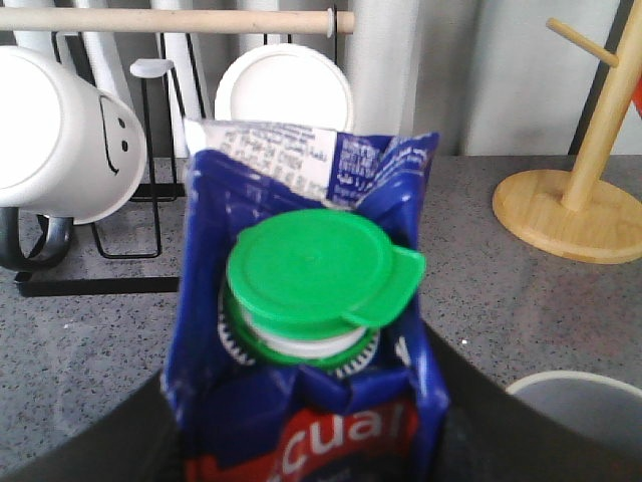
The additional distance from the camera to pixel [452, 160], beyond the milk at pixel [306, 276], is 45.4 cm.
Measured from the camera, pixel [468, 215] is 45.0 cm away.
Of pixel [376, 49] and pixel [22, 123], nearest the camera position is pixel [22, 123].
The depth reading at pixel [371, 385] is 7.9 cm.
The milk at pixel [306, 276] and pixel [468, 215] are 39.3 cm apart.
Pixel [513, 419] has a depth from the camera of 7.1 cm.
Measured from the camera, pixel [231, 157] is 9.5 cm away.
